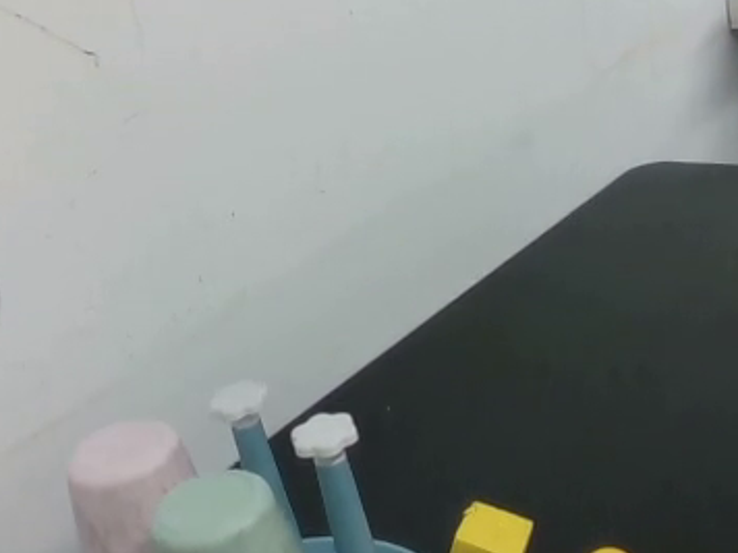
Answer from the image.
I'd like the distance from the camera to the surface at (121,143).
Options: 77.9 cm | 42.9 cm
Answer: 77.9 cm
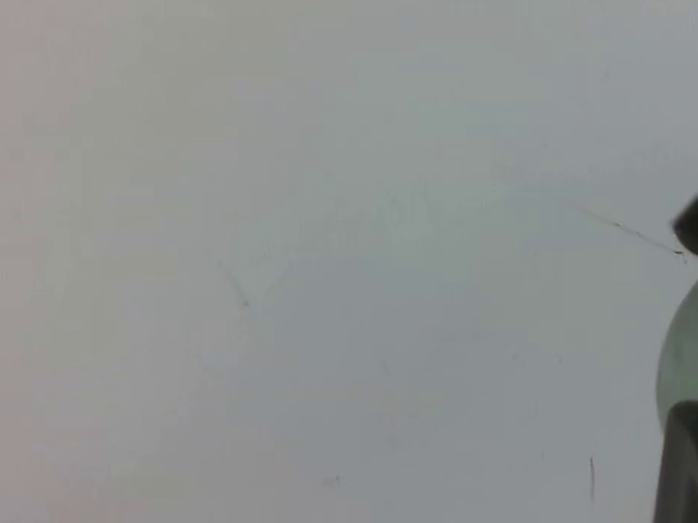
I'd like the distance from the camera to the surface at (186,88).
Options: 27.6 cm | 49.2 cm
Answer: 49.2 cm
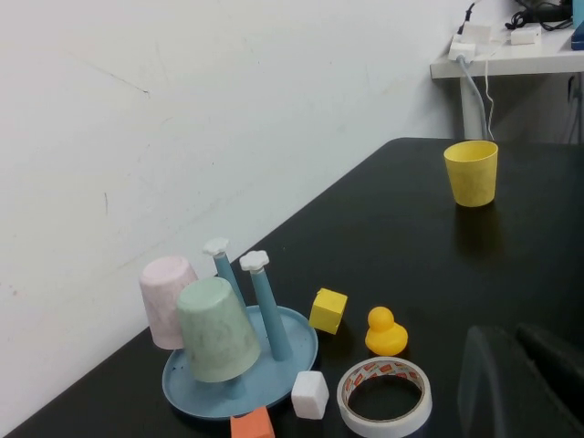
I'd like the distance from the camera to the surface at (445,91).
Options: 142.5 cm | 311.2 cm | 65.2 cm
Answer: 142.5 cm
